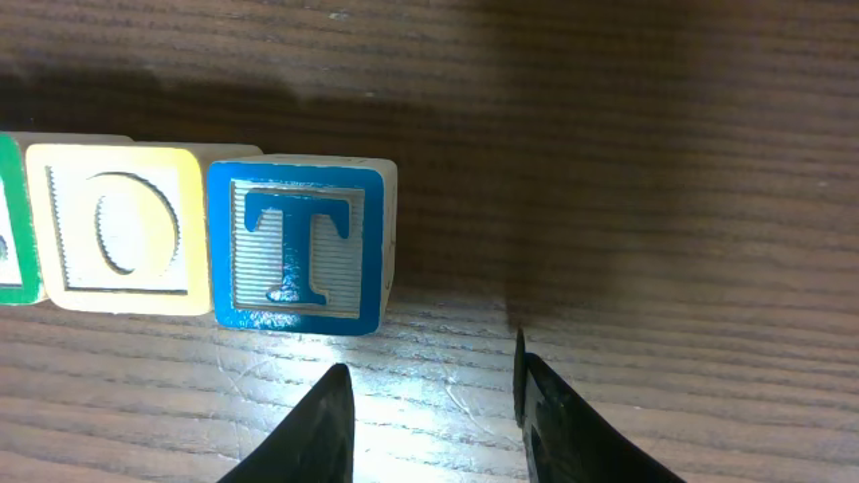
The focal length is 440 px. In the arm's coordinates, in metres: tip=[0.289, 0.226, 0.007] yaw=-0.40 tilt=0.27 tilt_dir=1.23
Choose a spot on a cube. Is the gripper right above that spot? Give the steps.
Cube: at (22, 287)
Going straight down, the gripper lands at: (426, 363)
Error right in the image ≈ -0.072 m
Error up in the image ≈ 0.028 m
Image right, in the arm's axes = (cos(yaw), sin(yaw)) = (cos(-0.40), sin(-0.40)) = (0.921, -0.389)
Image up, in the arm's axes = (-sin(yaw), cos(yaw)) = (0.389, 0.921)
Move = error right * image right + error up * image up = -0.072 * (0.921, -0.389) + 0.028 * (0.389, 0.921) = (-0.055, 0.054) m
New position = tip + move = (0.289, 0.226) + (-0.055, 0.054) = (0.234, 0.280) m
Length of the move = sqrt((-0.055)^2 + 0.054^2) = 0.077 m
Lined up (within 0.02 m)? 0.077 >= 0.02, so no
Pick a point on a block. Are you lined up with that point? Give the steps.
Block: at (117, 201)
Going straight down, the gripper lands at: (426, 363)
Error right in the image ≈ -0.052 m
Error up in the image ≈ 0.043 m
Image right, in the arm's axes = (cos(yaw), sin(yaw)) = (cos(-0.40), sin(-0.40)) = (0.921, -0.389)
Image up, in the arm's axes = (-sin(yaw), cos(yaw)) = (0.389, 0.921)
Move = error right * image right + error up * image up = -0.052 * (0.921, -0.389) + 0.043 * (0.389, 0.921) = (-0.031, 0.060) m
New position = tip + move = (0.289, 0.226) + (-0.031, 0.060) = (0.258, 0.286) m
Length of the move = sqrt((-0.031)^2 + 0.060^2) = 0.068 m
Lined up (within 0.02 m)? 0.068 >= 0.02, so no
